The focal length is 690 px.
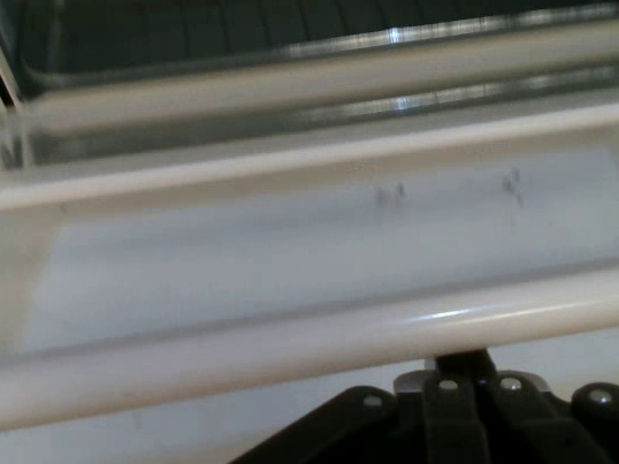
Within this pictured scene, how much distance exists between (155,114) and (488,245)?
7.24 inches

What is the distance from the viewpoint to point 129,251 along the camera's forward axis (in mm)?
375

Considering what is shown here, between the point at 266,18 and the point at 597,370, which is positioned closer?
the point at 597,370

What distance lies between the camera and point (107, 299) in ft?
1.170

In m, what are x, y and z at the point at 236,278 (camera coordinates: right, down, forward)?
(-0.038, 0.024, 0.361)

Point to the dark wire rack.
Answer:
(246,15)

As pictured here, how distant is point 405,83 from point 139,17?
15.9 cm

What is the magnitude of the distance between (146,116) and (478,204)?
18.2 centimetres

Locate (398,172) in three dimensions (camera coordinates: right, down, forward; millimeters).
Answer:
(52, -35, 401)

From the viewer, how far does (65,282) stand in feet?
1.195

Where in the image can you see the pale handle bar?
[304, 343]

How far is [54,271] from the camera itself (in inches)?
14.53

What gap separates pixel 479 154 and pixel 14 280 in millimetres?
264

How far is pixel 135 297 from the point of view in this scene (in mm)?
357

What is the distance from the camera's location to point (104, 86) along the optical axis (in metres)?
0.359

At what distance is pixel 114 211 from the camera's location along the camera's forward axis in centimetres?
39.3

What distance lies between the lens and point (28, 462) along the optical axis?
303 mm
